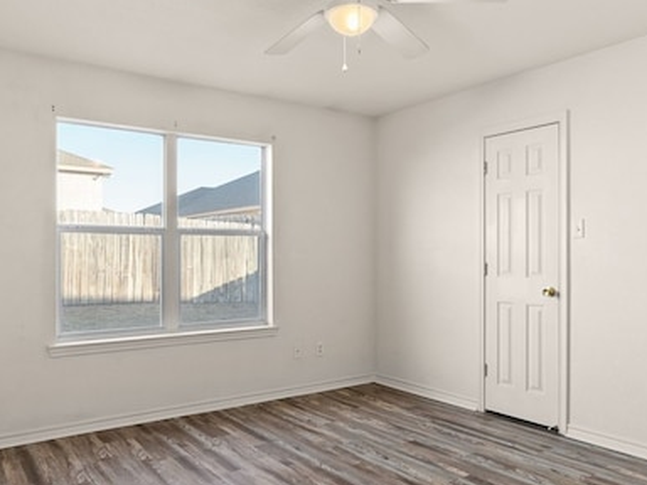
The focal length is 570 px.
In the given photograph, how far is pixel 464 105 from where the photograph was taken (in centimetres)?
464

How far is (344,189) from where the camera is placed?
5.41m

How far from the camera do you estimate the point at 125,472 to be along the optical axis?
10.7 ft

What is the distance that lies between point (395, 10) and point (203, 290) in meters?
2.69

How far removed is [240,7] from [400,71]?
1486 mm

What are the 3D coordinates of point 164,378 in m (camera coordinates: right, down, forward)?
(-1.22, 1.05, 4.38)

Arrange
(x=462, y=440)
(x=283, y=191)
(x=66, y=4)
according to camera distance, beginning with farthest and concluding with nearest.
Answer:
(x=283, y=191) → (x=462, y=440) → (x=66, y=4)

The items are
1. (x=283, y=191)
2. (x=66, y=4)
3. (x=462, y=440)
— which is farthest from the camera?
(x=283, y=191)

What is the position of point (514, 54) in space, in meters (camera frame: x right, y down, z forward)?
(1.29, -1.26, 3.78)

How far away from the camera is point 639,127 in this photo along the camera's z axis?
11.3 ft

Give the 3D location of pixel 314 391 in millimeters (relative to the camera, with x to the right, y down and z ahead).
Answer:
(-79, 1362, 5117)

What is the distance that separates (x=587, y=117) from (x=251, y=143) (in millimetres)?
2655

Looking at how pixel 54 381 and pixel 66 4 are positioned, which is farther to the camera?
pixel 54 381

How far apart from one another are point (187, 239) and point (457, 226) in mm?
2214

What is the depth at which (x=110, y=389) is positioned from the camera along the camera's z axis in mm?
4146

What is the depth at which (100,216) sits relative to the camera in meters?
4.26

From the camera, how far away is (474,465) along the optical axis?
3252mm

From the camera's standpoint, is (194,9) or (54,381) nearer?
(194,9)

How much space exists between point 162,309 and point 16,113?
169 cm

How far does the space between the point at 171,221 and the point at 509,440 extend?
9.75ft

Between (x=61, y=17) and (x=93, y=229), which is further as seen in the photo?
(x=93, y=229)

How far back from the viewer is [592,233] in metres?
3.69

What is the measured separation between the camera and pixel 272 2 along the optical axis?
3.05m
